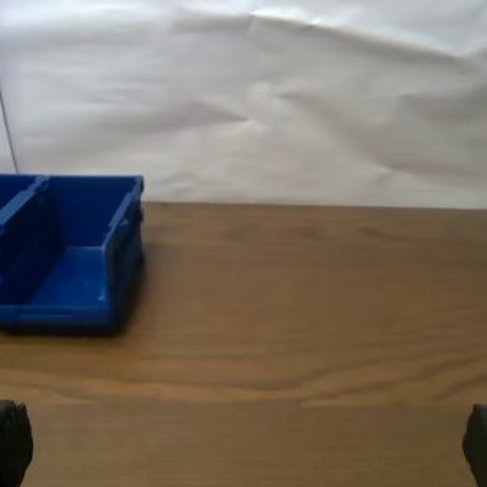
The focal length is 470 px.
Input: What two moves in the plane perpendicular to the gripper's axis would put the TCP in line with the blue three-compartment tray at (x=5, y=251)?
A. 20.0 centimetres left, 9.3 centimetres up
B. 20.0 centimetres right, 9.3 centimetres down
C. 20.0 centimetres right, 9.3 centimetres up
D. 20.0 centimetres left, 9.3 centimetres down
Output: D.
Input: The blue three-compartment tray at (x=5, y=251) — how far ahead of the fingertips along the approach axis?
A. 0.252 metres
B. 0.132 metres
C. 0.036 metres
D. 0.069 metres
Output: A.
